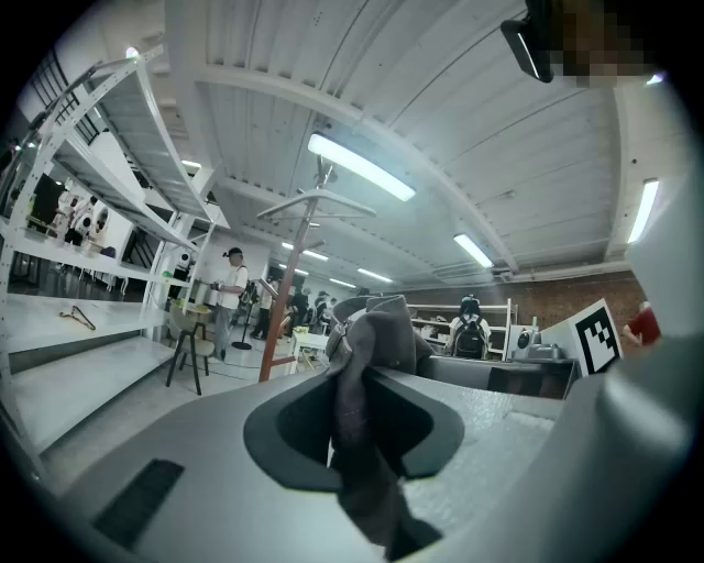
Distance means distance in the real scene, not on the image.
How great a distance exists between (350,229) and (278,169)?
66.37 inches

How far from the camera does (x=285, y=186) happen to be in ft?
8.261

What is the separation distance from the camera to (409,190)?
1648 millimetres

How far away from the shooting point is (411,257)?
3.950 metres

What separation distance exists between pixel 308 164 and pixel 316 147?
79.9 centimetres

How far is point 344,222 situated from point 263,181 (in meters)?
1.691

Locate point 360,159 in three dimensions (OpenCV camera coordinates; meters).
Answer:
(0.080, -1.203, 1.410)

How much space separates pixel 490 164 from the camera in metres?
1.299

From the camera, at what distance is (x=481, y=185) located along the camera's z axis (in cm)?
160.2

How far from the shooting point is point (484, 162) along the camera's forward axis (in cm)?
130.6

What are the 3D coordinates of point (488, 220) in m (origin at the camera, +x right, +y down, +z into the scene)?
(2.147, -0.976, 2.084)

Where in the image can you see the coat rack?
(289, 282)

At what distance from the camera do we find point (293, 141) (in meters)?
1.643

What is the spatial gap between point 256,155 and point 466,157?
2.753 metres

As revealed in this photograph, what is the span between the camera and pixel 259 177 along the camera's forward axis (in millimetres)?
2336
